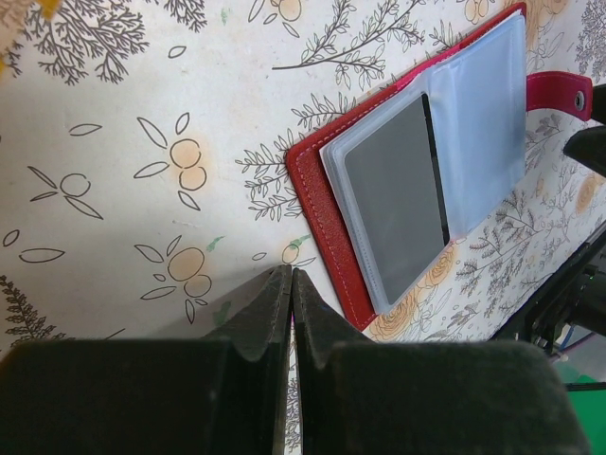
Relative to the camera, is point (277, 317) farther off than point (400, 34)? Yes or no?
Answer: No.
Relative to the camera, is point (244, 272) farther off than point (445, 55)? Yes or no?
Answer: No.
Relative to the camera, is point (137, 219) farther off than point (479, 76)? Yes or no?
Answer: No.
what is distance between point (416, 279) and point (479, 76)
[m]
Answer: 0.104 m.
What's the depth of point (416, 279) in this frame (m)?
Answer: 0.191 m.
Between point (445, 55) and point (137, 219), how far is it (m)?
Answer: 0.147 m.
